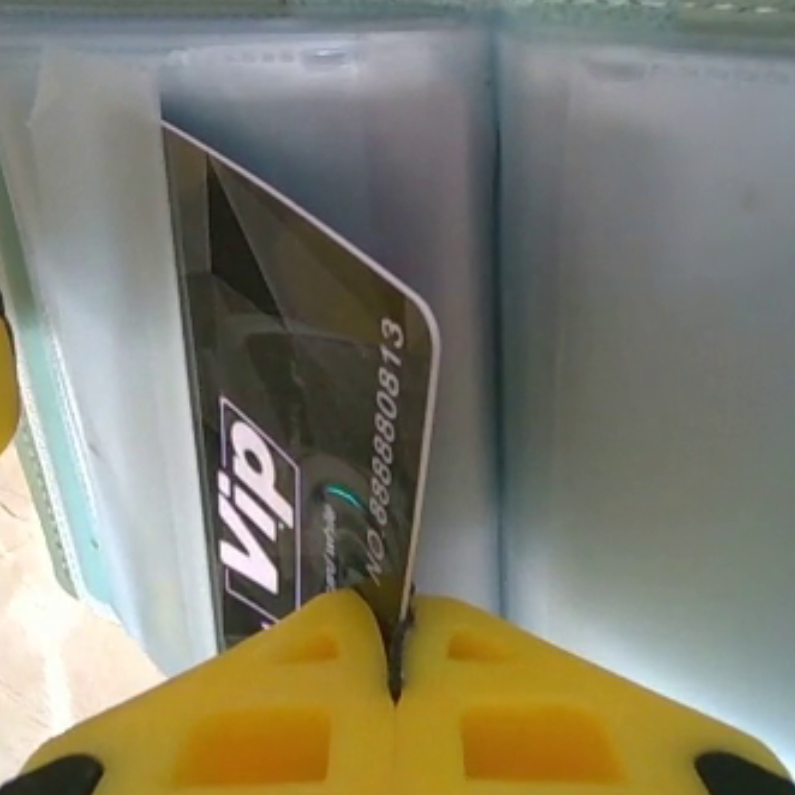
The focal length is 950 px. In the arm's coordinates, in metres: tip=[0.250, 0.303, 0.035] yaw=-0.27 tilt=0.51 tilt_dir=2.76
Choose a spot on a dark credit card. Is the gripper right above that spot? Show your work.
Dark credit card: at (299, 368)
Spot straight below the gripper: (454, 572)
Gap right in the picture ≈ -0.012 m
Gap up in the picture ≈ 0.026 m
Picture right, in the arm's axes = (cos(yaw), sin(yaw)) = (cos(-0.27), sin(-0.27)) = (0.964, -0.267)
Picture up, in the arm's axes = (-sin(yaw), cos(yaw)) = (0.267, 0.964)
Move = gap right * picture right + gap up * picture up = -0.012 * (0.964, -0.267) + 0.026 * (0.267, 0.964) = (-0.005, 0.028) m
Target = tip + move = (0.250, 0.303) + (-0.005, 0.028) = (0.245, 0.331) m
Distance to move = sqrt((-0.005)^2 + 0.028^2) = 0.028 m
Lined up (within 0.02 m)? 0.028 >= 0.02, so no
